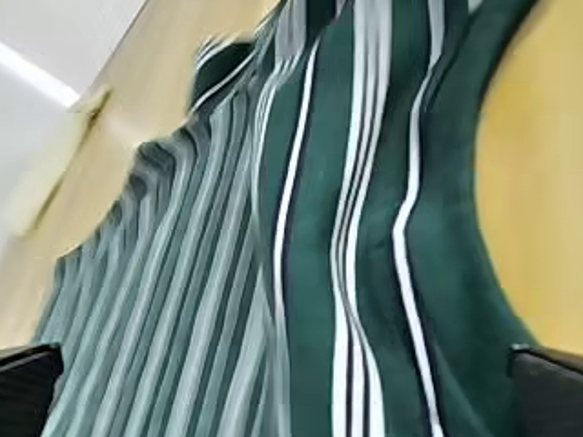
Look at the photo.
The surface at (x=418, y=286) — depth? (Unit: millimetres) It's about 133mm away.
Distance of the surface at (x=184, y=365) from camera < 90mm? no
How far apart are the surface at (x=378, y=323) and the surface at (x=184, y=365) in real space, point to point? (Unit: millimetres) I'd say 122mm.
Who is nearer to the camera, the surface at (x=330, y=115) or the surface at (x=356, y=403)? It looks like the surface at (x=356, y=403) is nearer.
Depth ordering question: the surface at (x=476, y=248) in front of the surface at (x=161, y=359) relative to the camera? yes
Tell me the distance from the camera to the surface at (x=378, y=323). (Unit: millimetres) That's 136mm.
